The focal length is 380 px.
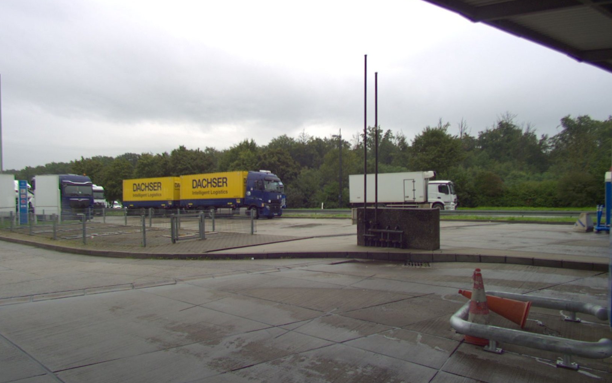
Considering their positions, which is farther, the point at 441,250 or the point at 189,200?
the point at 189,200

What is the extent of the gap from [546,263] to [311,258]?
5.10 meters

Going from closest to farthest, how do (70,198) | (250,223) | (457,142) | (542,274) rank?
(542,274) < (250,223) < (70,198) < (457,142)

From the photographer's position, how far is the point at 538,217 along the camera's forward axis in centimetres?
2438

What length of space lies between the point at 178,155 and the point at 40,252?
174 ft

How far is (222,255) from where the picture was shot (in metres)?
9.39

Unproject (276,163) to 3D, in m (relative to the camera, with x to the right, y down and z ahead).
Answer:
(-4.21, -3.77, 52.40)

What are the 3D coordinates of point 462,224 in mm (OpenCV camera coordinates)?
(9003, 1867, 22402)

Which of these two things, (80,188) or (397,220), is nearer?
(397,220)

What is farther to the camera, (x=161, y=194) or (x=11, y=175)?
(x=161, y=194)

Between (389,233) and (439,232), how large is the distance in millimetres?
1219

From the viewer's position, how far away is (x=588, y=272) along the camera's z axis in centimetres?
746

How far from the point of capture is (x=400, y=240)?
10193 mm

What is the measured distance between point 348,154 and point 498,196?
59.2ft

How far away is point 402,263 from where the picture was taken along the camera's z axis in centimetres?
927

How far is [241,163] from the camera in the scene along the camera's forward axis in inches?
2069

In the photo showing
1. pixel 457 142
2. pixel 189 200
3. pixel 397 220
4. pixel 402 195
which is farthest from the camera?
pixel 457 142

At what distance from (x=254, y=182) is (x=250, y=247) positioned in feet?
66.8

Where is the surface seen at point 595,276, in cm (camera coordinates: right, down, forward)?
(540, 154, 736)

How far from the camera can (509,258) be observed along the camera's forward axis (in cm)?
869

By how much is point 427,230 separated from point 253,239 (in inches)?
225

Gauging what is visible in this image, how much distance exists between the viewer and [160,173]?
5957 centimetres

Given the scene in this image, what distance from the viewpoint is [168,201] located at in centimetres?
3576
